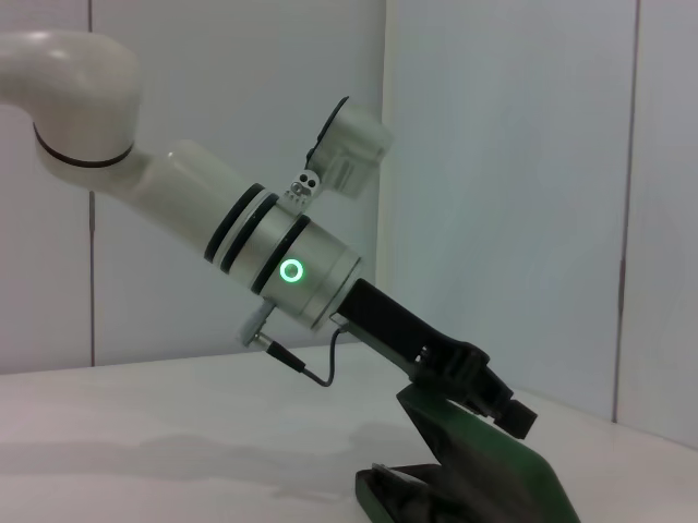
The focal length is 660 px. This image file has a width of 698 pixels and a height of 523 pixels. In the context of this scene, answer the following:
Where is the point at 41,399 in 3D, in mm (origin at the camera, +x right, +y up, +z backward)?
(-299, -130, -635)

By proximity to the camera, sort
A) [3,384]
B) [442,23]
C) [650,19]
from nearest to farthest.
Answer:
[650,19], [3,384], [442,23]

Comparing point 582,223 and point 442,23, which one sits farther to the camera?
point 442,23

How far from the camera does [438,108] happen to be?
2.677 ft

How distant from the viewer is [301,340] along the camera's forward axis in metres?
0.912

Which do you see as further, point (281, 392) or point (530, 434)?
point (281, 392)

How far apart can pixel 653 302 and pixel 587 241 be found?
87 mm

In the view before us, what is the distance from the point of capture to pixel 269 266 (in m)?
0.376

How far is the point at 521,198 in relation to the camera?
69.8cm

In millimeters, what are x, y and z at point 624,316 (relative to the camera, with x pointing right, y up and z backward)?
(240, -47, -595)

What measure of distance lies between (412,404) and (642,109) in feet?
1.142

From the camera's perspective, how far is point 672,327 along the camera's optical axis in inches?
21.79

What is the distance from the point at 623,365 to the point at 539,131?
0.244m

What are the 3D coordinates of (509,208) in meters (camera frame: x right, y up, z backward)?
(0.166, 0.059, -0.713)

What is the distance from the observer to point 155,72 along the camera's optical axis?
763 millimetres

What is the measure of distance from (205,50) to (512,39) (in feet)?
1.159

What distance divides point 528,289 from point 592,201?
12.2 centimetres

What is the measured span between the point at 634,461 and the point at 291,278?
33.3 centimetres

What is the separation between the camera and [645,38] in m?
0.564

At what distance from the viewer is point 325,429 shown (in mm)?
592

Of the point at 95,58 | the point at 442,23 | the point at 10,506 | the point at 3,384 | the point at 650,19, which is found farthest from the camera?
the point at 442,23

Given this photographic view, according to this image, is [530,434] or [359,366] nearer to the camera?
[530,434]

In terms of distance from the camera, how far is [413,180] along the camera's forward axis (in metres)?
0.866
